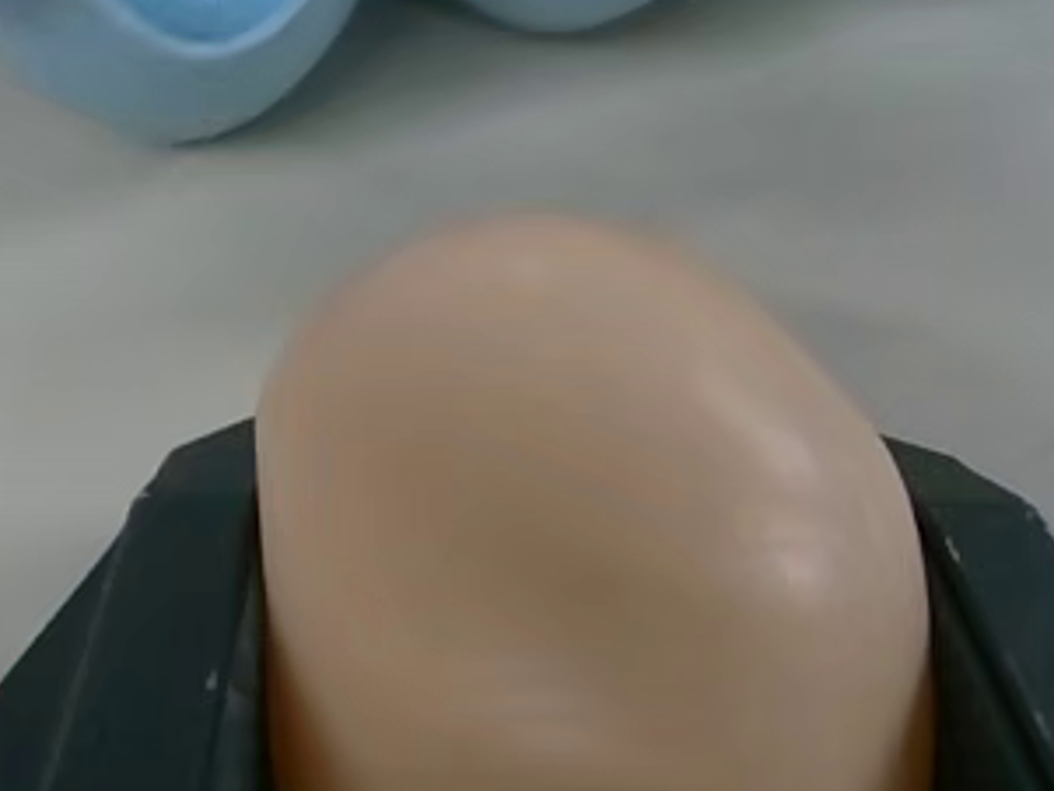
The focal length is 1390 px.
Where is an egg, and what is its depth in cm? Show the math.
Location: (604, 698)
Endpoints: (272, 646), (926, 619)
Apparent size = √((926 − 272)² + (646 − 619)²) = 655 px
Real size ≈ 3.4 cm
Distance from the camera = focal length × real size ÷ apparent size = 1390 × 3.4 ÷ 655 = 7.2 cm
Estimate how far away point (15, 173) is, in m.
0.14
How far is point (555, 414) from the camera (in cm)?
7.3
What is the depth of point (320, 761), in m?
0.07
